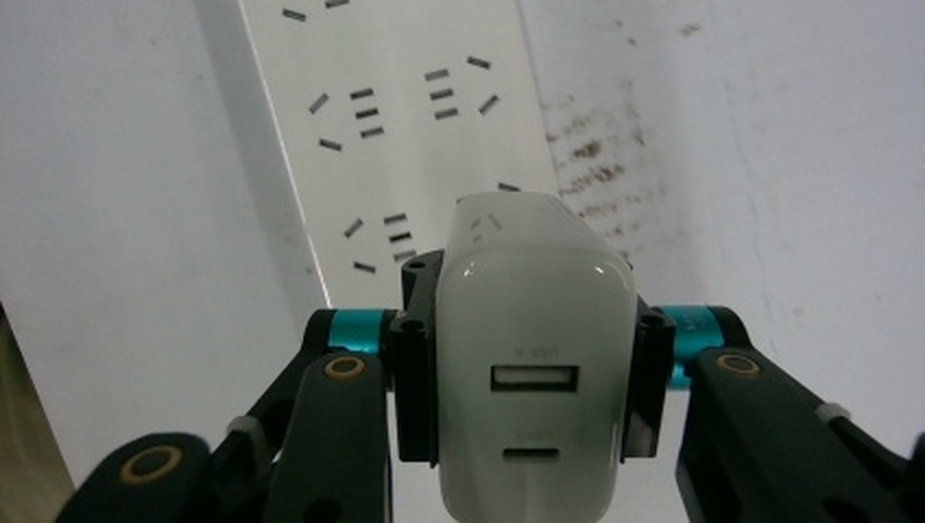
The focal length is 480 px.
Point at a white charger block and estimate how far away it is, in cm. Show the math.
Location: (535, 288)
Opposite edges: (437, 358), (629, 358)
Size in pixels = 629 - 437 = 192 px
Real size ≈ 3.0 cm
Depth = focal length · real size / size in pixels = 480 · 3.0 / 192 = 7.5 cm
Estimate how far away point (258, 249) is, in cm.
18.8
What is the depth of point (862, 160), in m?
0.19
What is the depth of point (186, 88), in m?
0.18
